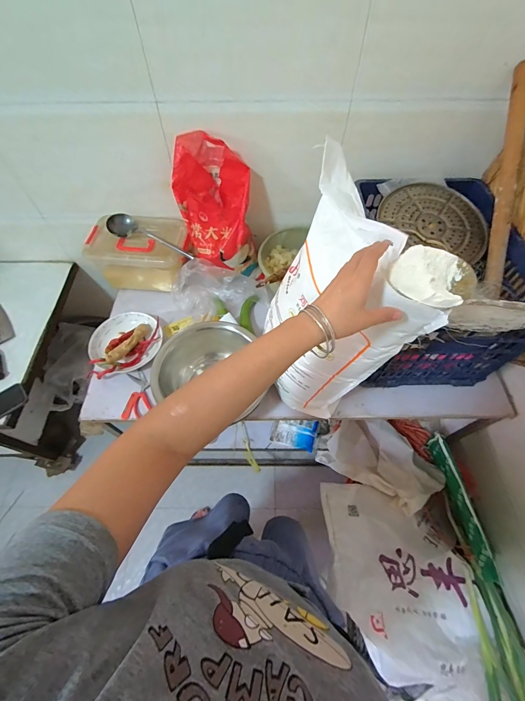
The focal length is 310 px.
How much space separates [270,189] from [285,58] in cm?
28.7

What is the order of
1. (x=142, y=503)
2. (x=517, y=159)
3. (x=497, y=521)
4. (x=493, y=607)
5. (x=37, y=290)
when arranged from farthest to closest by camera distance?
(x=37, y=290), (x=497, y=521), (x=493, y=607), (x=517, y=159), (x=142, y=503)

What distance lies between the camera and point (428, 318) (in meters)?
0.404

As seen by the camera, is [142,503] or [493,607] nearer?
[142,503]

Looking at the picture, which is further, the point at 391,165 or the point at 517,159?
the point at 391,165

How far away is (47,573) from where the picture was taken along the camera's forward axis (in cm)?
20.1

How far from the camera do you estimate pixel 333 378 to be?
2.023 feet

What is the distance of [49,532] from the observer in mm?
224

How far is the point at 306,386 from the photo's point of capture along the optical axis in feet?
2.231

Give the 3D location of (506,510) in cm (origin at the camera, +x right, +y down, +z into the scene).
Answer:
(67.0, 44.0, 84.6)

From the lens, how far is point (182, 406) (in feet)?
1.075

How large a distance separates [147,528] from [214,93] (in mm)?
1537

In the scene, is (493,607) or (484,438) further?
(484,438)

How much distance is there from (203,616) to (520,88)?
3.509 ft

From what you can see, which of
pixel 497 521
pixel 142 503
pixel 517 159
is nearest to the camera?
pixel 142 503

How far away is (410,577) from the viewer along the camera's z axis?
838 mm

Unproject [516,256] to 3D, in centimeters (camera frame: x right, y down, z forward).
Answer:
(60.2, -22.3, 72.9)

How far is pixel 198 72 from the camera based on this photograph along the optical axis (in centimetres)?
70.9

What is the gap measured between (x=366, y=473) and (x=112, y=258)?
1.003m

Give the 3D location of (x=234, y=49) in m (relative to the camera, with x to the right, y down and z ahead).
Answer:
(-0.062, -0.670, 0.686)

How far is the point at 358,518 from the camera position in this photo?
2.990 feet

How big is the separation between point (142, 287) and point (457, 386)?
1011mm

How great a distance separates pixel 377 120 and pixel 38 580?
1.004 meters
